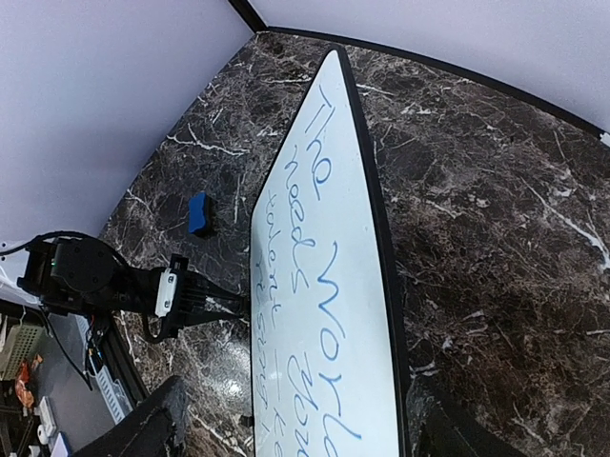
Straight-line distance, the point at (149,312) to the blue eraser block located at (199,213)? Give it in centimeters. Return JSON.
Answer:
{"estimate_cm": 20.9}
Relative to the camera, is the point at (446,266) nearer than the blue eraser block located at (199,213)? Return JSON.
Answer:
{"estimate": true}
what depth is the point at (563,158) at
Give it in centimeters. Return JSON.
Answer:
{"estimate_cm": 30.0}
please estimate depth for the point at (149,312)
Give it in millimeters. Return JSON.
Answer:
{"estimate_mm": 357}
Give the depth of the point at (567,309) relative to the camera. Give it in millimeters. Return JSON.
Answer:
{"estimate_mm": 252}
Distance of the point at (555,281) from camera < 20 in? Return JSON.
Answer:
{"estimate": true}
